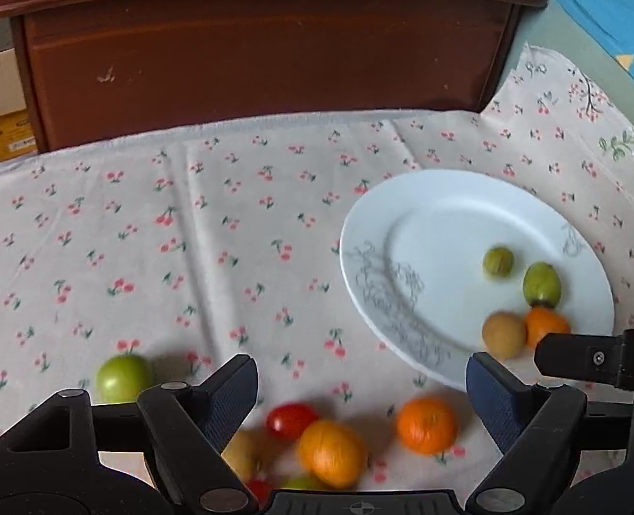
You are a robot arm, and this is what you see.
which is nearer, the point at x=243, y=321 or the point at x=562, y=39 The point at x=243, y=321
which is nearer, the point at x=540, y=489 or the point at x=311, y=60 The point at x=540, y=489
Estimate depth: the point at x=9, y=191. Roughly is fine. 13 in
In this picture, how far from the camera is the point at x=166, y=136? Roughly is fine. 15 in
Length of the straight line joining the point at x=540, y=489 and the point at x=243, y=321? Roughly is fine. 9 in
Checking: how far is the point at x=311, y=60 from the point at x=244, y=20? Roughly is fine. 3 in
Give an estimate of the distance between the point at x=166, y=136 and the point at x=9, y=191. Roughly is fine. 6 in
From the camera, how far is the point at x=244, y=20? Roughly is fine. 13 in
